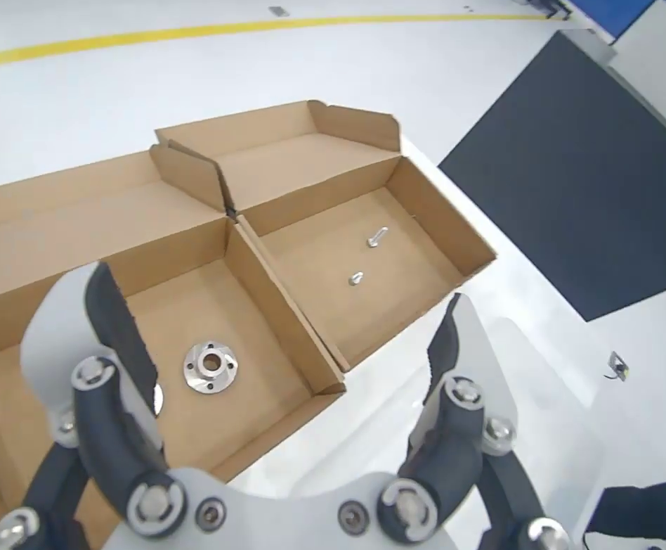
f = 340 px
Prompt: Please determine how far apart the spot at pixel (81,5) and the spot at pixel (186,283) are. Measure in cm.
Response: 221.0 centimetres

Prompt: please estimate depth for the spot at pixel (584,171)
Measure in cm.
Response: 103.3 centimetres

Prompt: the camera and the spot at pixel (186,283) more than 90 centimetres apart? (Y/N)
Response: N

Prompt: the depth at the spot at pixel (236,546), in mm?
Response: 49 millimetres

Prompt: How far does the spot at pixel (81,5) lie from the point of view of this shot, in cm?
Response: 154.8 centimetres

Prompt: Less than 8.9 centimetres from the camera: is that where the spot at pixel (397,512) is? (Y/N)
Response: Y

